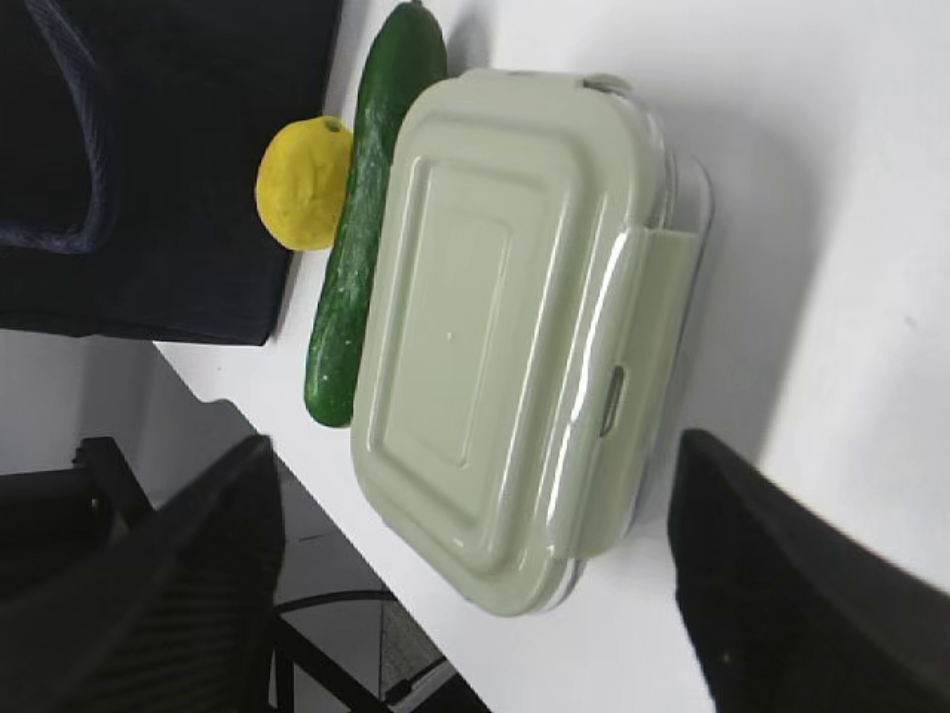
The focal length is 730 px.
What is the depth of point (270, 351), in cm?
42.2
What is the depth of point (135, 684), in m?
0.072
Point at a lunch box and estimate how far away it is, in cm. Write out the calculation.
Pixel: (492, 327)
Opposite edges: (479, 606), (572, 76)
Span in pixels = sqrt((572 - 479)**2 + (606 - 76)**2) = 538 px
Physical span ~ 14.4 cm
Depth = focal length * physical span / span in pixels = 730 * 14.4 / 538 = 19.5 cm
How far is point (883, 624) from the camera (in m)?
0.069
